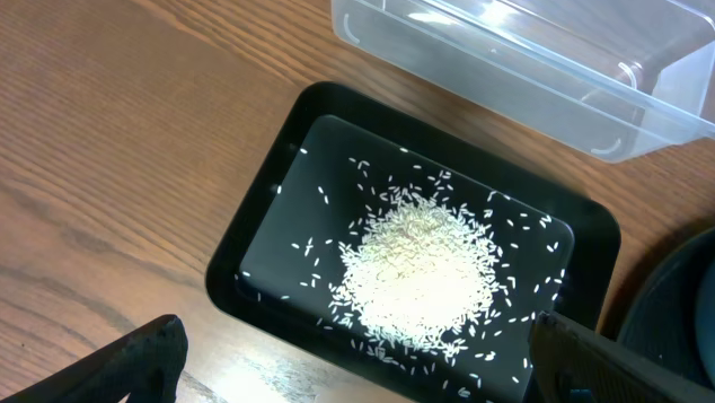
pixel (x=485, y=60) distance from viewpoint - 0.26 meters
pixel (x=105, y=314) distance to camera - 0.28 meters
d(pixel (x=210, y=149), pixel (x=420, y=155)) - 0.18 meters
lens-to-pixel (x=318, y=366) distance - 0.28 meters
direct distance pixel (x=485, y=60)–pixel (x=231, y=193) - 0.22 meters
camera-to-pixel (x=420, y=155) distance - 0.32 meters
